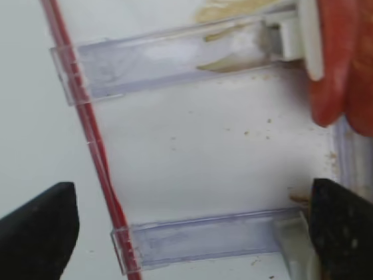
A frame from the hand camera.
| range to the tomato slices at (354, 58) | 162 mm |
| range to point (1, 199) | 256 mm |
| range to point (28, 262) | 91 mm |
| range to point (42, 55) | 215 mm |
| range to point (253, 83) | 209 mm |
| range to point (138, 227) | 255 mm |
